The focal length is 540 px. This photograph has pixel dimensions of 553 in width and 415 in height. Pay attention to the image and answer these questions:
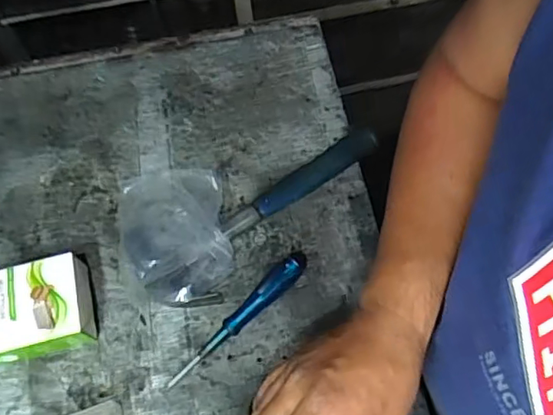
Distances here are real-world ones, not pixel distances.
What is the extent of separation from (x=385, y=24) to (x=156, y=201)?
1.182 meters

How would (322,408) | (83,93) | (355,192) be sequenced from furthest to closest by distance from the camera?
(83,93) > (355,192) > (322,408)

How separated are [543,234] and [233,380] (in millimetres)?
391

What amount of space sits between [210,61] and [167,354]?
1.334 ft

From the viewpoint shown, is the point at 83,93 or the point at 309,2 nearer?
the point at 83,93

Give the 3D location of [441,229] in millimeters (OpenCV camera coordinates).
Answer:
(126, 17, 414)

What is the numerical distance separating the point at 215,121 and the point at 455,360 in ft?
1.495

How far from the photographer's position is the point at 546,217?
0.279 metres

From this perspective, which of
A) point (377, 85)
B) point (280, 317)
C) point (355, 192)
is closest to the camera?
point (280, 317)

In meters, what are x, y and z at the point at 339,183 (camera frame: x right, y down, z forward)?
(0.078, -0.030, 0.671)

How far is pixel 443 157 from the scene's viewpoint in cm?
42.1

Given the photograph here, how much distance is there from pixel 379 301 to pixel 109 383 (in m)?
0.334

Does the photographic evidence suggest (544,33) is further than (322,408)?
No

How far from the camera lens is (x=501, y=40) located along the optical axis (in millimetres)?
342

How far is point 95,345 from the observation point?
599mm

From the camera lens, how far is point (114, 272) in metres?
0.636

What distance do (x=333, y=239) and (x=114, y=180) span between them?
0.287 meters

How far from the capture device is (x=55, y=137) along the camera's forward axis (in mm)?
722

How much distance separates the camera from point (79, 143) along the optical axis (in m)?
0.716

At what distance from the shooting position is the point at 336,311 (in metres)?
0.609

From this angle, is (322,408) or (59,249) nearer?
(322,408)

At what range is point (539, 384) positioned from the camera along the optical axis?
31.3 centimetres

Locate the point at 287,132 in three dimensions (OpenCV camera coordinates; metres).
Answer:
(0.015, -0.099, 0.713)
